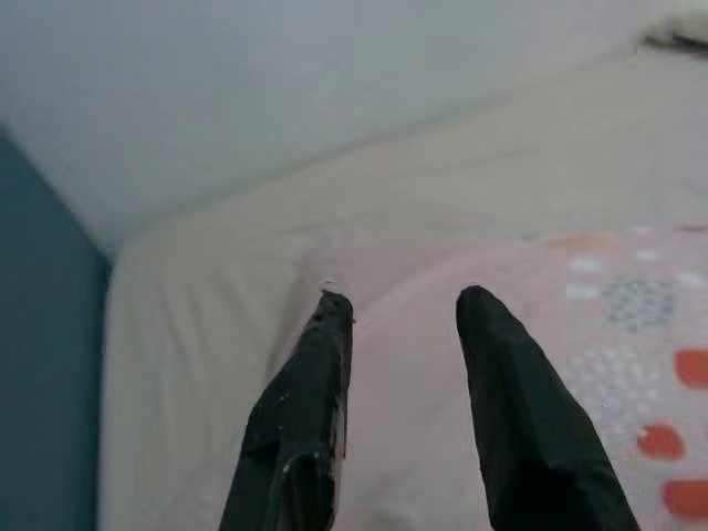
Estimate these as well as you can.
Operator: The surface at column 618, row 416 to the surface at column 412, row 45, how far? Round it. Say it as you would aloud.
Robot: thirty inches
Operator: The surface at column 82, row 396 to the surface at column 103, row 190, how far? Round it. Say it as you would aloud.
Robot: sixteen inches
Operator: The surface at column 127, row 320 to the surface at column 679, row 333, how far? Round it. Say it as you would aloud.
Robot: twenty-eight inches
Operator: Given the surface at column 652, row 235 and the surface at column 82, row 396, return the one closer to the camera.
Robot: the surface at column 652, row 235
Operator: Which is nearer to the camera, would you say: the surface at column 412, row 45 or the surface at column 618, row 416?
Robot: the surface at column 618, row 416
Operator: Depth-wise, the surface at column 127, row 320 or the surface at column 103, row 190: which comes first?
Robot: the surface at column 127, row 320
Operator: how far away is the surface at column 679, row 333 from the camera in this shot
Round it. Say it as you would aloud.
Robot: twelve inches
